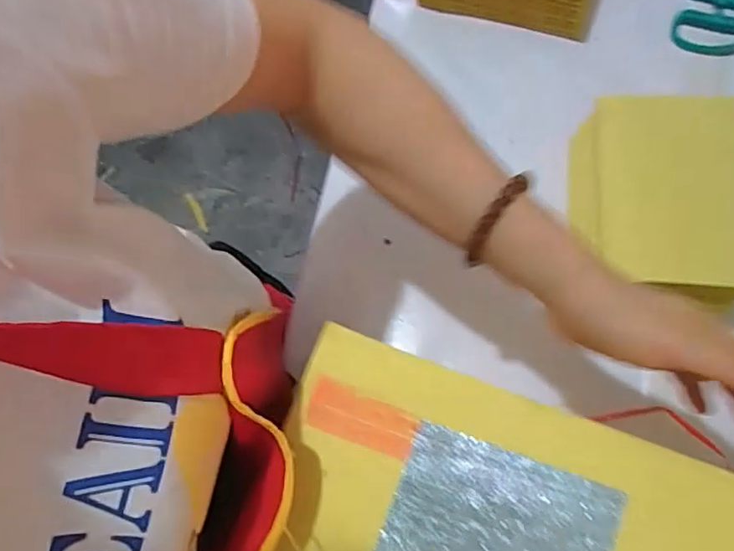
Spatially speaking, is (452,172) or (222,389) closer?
(222,389)

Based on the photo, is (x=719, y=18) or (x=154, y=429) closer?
(x=154, y=429)

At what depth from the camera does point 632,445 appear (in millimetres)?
262

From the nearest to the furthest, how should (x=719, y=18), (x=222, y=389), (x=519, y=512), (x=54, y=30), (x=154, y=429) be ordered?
(x=54, y=30) → (x=154, y=429) → (x=222, y=389) → (x=519, y=512) → (x=719, y=18)

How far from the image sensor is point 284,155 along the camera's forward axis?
1.561 m

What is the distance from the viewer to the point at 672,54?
0.531 metres

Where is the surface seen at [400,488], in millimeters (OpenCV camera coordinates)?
(17, 106, 271)

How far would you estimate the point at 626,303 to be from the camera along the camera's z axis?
0.850ft

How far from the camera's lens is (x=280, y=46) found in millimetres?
292

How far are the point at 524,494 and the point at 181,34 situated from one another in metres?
0.243

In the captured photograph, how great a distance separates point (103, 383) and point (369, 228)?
0.374 meters

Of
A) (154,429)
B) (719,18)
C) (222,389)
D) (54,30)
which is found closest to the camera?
(54,30)

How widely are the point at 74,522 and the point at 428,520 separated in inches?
5.94

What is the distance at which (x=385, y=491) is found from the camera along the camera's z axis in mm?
271

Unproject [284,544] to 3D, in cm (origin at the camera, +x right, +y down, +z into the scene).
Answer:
(-3.9, 13.1, 26.6)

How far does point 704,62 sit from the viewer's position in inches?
20.77

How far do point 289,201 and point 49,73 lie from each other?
136.4 centimetres

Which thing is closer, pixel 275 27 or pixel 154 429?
pixel 154 429

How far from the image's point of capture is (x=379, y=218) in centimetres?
54.3

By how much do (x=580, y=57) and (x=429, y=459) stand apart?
1.443 ft

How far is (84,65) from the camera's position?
182 millimetres

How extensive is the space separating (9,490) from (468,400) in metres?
0.188

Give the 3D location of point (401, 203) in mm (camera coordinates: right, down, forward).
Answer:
(21, -39, 328)
